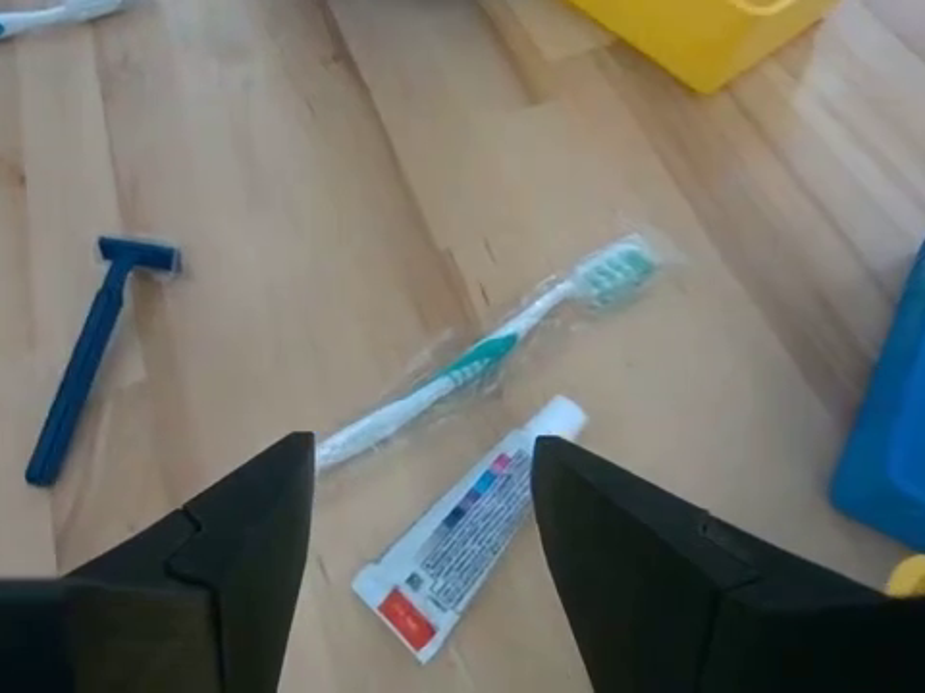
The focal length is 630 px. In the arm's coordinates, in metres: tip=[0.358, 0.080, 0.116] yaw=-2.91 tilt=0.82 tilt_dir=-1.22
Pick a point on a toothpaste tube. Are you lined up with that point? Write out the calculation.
Toothpaste tube: pixel (469, 524)
Going straight down, the gripper lands at: (450, 553)
Gap right in the picture ≈ 0.006 m
Gap up in the picture ≈ 0.010 m
Picture right, in the arm's axes = (cos(yaw), sin(yaw)) = (cos(-2.91), sin(-2.91)) = (-0.973, -0.230)
Picture up, in the arm's axes = (-sin(yaw), cos(yaw)) = (0.230, -0.973)
Move = gap right × picture right + gap up × picture up = 0.006 × (-0.973, -0.230) + 0.010 × (0.230, -0.973) = (-0.004, -0.011) m
Target = tip + move = (0.358, 0.080) + (-0.004, -0.011) = (0.354, 0.069) m
Distance to move = √((-0.004)² + (-0.011)²) = 0.012 m
Lined up (within 0.02 m)? 0.012 < 0.02, so yes
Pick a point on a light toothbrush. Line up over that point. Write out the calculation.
Light toothbrush: pixel (478, 357)
Going straight down, the gripper lands at: (450, 553)
Gap right in the picture ≈ 0.015 m
Gap up in the picture ≈ 0.076 m
Picture right, in the arm's axes = (cos(yaw), sin(yaw)) = (cos(-2.91), sin(-2.91)) = (-0.973, -0.230)
Picture up, in the arm's axes = (-sin(yaw), cos(yaw)) = (0.230, -0.973)
Move = gap right × picture right + gap up × picture up = 0.015 × (-0.973, -0.230) + 0.076 × (0.230, -0.973) = (0.003, -0.077) m
Target = tip + move = (0.358, 0.080) + (0.003, -0.077) = (0.361, 0.003) m
Distance to move = √(0.003² + (-0.077)²) = 0.077 m
Lined up before the move (within 0.02 m)? 0.077 ≥ 0.02, so no
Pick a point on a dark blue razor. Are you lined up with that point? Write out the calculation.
Dark blue razor: pixel (93, 357)
Going straight down, the gripper lands at: (450, 553)
Gap right in the picture ≈ -0.145 m
Gap up in the picture ≈ 0.081 m
Picture right, in the arm's axes = (cos(yaw), sin(yaw)) = (cos(-2.91), sin(-2.91)) = (-0.973, -0.230)
Picture up, in the arm's axes = (-sin(yaw), cos(yaw)) = (0.230, -0.973)
Move = gap right × picture right + gap up × picture up = -0.145 × (-0.973, -0.230) + 0.081 × (0.230, -0.973) = (0.160, -0.045) m
Target = tip + move = (0.358, 0.080) + (0.160, -0.045) = (0.518, 0.035) m
Distance to move = √(0.160² + (-0.045)²) = 0.166 m
Lined up (within 0.02 m)? 0.166 ≥ 0.02, so no
